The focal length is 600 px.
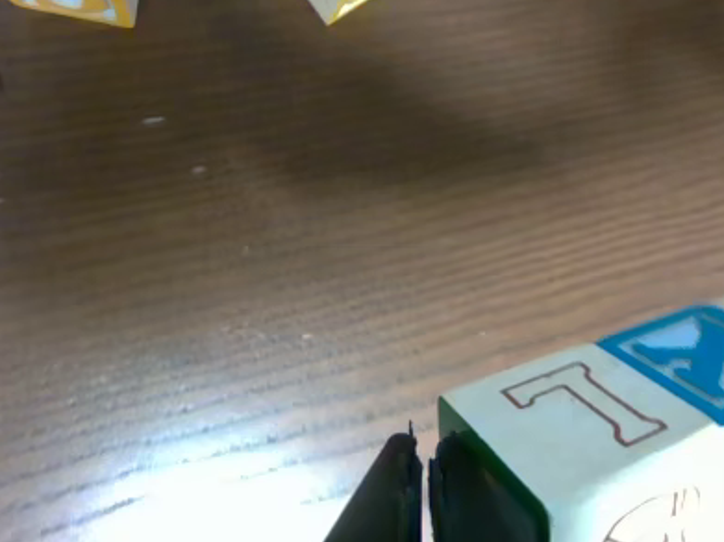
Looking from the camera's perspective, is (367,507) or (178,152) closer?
(367,507)

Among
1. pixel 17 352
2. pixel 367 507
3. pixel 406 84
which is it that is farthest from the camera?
pixel 406 84

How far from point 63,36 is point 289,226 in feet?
0.256

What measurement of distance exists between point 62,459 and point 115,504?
0.062ft

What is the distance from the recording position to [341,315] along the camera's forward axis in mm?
188

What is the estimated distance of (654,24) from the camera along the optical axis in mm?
215

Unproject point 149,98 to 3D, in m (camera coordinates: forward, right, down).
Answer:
(0.174, -0.059, -0.048)

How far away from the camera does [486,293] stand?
0.200 metres

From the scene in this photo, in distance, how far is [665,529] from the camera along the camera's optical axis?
8.3 cm

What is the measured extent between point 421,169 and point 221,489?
0.114m

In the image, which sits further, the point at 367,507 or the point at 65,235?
the point at 65,235

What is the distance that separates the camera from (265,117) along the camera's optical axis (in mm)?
181

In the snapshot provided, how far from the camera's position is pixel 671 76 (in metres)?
0.217

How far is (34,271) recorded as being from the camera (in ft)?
0.552

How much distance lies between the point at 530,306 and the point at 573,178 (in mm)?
49

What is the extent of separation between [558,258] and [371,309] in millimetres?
70

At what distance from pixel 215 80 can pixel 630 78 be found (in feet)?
0.483

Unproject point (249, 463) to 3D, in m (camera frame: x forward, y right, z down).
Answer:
(0.183, -0.033, 0.057)

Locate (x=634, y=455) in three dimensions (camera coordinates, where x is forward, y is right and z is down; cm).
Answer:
(7.9, 3.7, 2.5)

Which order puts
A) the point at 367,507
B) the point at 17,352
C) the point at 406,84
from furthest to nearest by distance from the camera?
1. the point at 406,84
2. the point at 17,352
3. the point at 367,507

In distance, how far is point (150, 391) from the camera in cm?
17.6

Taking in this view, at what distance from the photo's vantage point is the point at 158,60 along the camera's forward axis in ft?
0.570

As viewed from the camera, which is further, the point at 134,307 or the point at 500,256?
the point at 500,256
